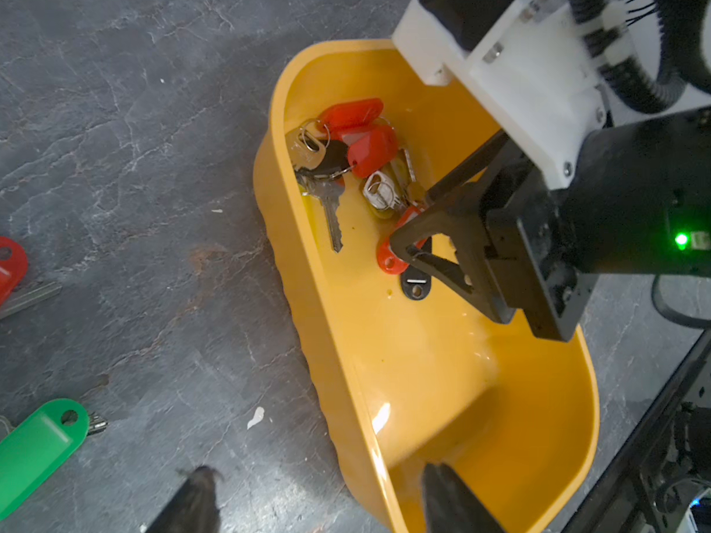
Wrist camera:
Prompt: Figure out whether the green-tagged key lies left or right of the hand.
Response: Left.

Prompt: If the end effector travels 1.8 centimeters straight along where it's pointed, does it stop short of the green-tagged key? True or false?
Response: True.

